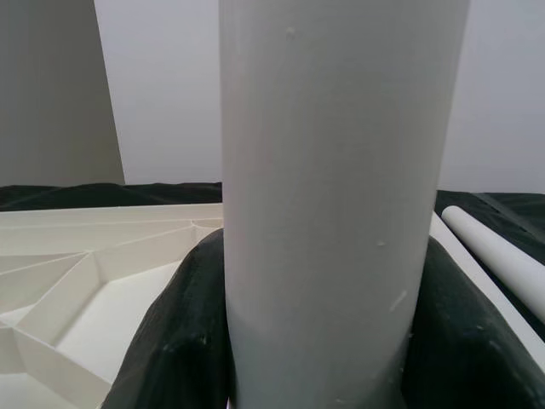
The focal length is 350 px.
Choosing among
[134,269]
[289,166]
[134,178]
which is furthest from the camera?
[134,178]

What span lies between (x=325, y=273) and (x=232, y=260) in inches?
0.65

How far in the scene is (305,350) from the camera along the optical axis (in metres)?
0.057

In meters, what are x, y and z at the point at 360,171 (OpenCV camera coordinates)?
(0.013, -0.004, 0.053)

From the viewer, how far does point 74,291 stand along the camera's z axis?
25.1 cm

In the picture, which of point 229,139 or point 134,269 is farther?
point 134,269

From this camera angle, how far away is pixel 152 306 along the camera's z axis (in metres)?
0.063

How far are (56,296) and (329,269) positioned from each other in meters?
0.245

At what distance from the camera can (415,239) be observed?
0.189 ft

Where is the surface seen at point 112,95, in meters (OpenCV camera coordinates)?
(-0.282, -0.184, 0.602)

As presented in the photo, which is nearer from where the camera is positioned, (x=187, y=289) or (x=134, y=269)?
(x=187, y=289)

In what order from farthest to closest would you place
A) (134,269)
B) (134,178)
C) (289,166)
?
(134,178), (134,269), (289,166)

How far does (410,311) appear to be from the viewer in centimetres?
6.1

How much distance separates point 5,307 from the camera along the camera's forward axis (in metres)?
0.249

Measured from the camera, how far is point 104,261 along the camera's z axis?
0.934 feet

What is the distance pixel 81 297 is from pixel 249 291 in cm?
24.8

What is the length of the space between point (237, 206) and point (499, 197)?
544mm

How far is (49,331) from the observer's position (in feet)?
0.714

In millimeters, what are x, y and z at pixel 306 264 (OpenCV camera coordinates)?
(5, 10, 54)

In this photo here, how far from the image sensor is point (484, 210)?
1.467 feet

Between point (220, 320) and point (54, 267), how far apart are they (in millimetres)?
263

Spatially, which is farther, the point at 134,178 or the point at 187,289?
the point at 134,178
